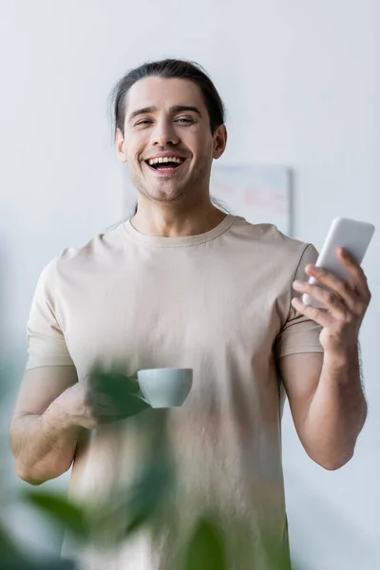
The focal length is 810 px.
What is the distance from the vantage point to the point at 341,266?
1.21 metres

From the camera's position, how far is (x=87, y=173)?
318cm

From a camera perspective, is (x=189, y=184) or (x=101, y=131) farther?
(x=101, y=131)

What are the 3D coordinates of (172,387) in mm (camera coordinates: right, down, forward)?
(-26, 150, 1188)

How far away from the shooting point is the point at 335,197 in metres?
3.18

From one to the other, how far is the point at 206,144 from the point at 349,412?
2.08ft

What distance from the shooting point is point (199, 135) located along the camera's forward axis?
1666mm

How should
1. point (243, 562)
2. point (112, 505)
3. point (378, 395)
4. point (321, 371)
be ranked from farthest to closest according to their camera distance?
point (378, 395) > point (321, 371) > point (243, 562) > point (112, 505)

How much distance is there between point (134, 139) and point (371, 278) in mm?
1670

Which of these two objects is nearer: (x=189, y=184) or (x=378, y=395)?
(x=189, y=184)

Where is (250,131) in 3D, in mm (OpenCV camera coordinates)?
(234, -596, 3152)

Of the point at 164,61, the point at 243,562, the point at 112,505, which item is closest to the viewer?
the point at 112,505

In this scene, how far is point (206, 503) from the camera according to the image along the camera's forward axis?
0.30m

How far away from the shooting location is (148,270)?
1576 millimetres

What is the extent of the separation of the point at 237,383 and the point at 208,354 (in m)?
0.07

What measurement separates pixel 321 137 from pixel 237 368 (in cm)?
190

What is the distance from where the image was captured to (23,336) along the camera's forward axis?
279mm

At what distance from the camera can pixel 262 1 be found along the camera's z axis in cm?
320

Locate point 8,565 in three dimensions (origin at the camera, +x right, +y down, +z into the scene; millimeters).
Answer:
(-56, 86, 250)

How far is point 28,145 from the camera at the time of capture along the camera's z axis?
10.5ft

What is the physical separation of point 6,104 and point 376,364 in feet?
5.79

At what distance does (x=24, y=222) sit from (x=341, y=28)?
4.78 ft

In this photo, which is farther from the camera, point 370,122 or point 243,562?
point 370,122
